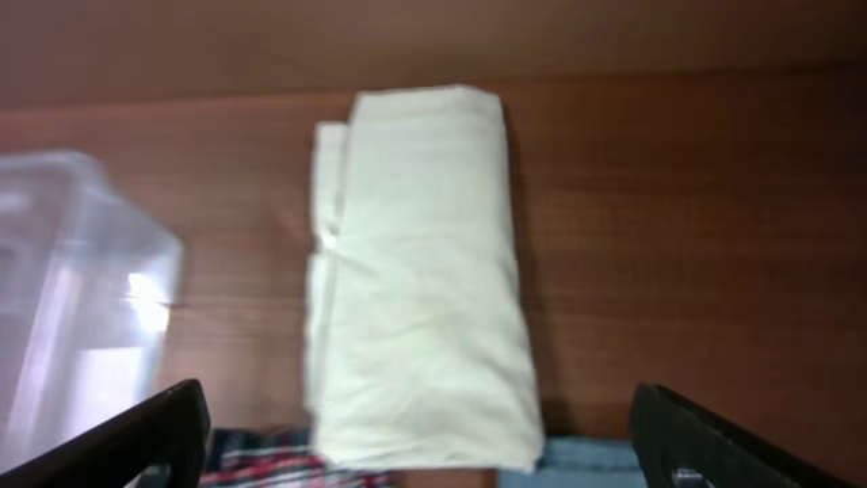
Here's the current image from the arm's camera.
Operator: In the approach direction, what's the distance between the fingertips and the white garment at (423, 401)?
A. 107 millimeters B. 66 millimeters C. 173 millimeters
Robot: C
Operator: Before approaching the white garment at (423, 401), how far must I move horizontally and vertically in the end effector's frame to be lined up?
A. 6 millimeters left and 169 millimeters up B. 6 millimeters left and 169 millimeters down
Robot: B
